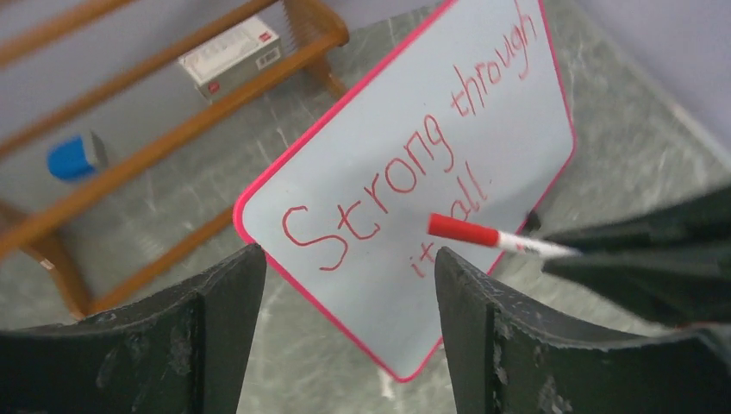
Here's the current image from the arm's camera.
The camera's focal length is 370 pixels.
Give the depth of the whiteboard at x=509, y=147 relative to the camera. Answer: The whiteboard at x=509, y=147 sits about 449 millimeters away.
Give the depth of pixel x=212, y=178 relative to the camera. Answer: Pixel x=212, y=178 sits about 591 millimeters away.
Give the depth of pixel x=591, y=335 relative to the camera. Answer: Pixel x=591, y=335 sits about 65 millimeters away.
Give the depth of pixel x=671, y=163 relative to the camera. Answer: Pixel x=671, y=163 sits about 554 millimeters away.
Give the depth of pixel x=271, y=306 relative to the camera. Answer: Pixel x=271, y=306 sits about 501 millimeters away.
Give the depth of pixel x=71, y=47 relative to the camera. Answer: Pixel x=71, y=47 sits about 541 millimeters away.
